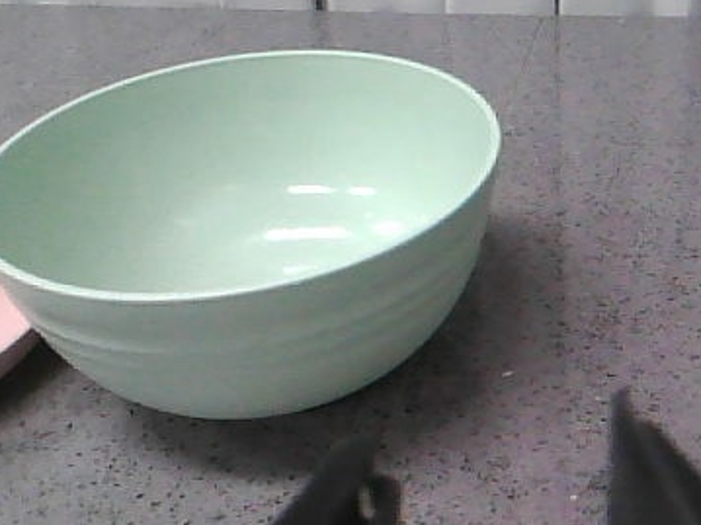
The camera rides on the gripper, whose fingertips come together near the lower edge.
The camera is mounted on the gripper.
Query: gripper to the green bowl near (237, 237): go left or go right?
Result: Left!
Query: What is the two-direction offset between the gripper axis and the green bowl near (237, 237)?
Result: It's 122 millimetres left and 90 millimetres down.
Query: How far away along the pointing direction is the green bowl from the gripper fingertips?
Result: Around 333 millimetres forward.
